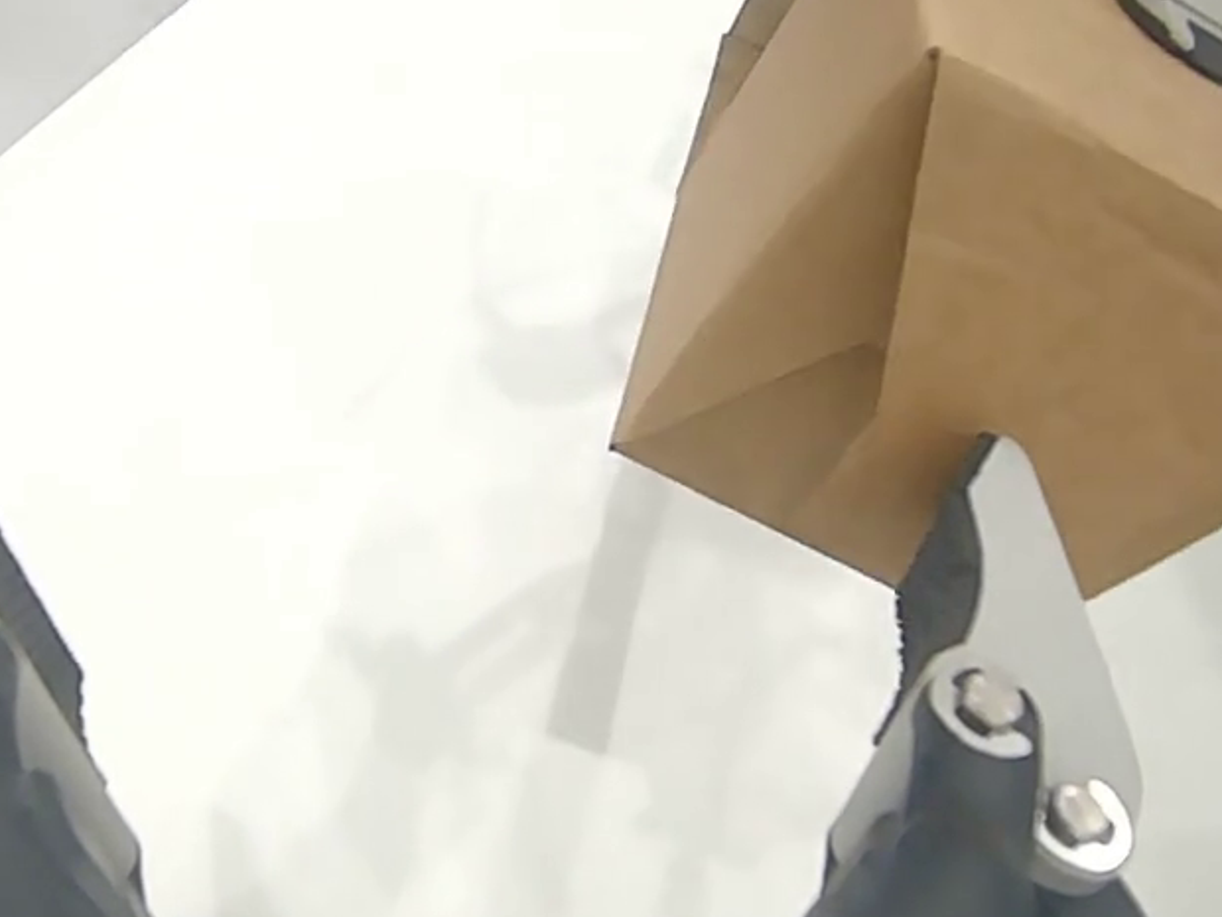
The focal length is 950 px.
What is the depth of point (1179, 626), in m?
0.330
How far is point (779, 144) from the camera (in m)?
0.138
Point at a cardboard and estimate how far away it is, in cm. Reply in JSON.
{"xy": [956, 208], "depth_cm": 10.9}
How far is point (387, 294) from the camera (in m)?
0.389
